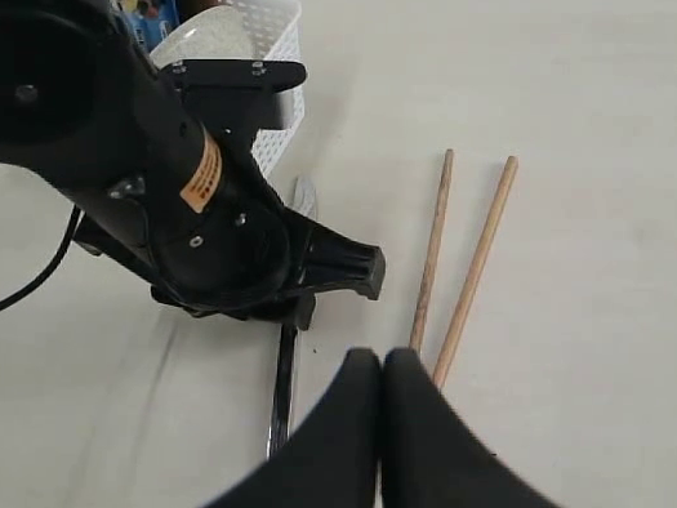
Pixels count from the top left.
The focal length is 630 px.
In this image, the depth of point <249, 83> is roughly 11.5 in.
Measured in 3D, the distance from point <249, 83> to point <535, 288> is 8.5 in.
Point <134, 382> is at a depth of 15.3 in.
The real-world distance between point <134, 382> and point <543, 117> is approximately 13.2 in.
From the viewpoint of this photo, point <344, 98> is 19.7 in away.
